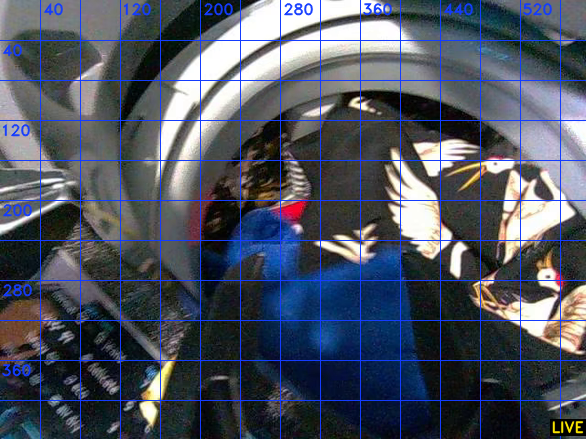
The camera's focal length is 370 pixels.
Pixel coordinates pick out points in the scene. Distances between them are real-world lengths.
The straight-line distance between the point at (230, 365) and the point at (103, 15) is 23 centimetres.
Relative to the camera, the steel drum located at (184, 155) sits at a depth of 30 centimetres.
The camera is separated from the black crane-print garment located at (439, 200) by 33 centimetres.
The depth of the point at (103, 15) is 22 centimetres.
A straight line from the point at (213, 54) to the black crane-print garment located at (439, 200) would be 23 centimetres long.
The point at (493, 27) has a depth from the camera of 27 centimetres.
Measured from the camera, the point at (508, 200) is 31 centimetres away.
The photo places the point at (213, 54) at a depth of 29 centimetres.
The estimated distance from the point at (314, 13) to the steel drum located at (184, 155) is 15 centimetres.
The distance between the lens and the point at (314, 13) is 29 centimetres.
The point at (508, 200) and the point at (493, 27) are 14 centimetres apart.
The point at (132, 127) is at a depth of 29 centimetres.
